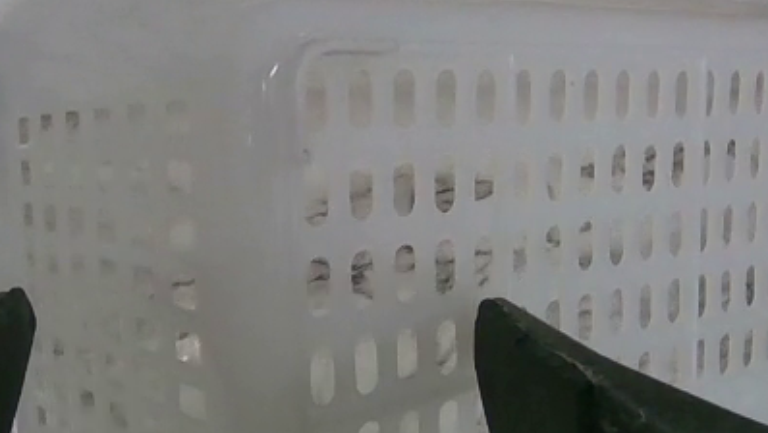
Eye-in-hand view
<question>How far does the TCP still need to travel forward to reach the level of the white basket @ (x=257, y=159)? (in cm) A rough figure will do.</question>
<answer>approx. 2 cm</answer>
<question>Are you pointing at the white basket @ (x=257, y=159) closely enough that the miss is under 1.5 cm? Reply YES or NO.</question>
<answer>NO</answer>
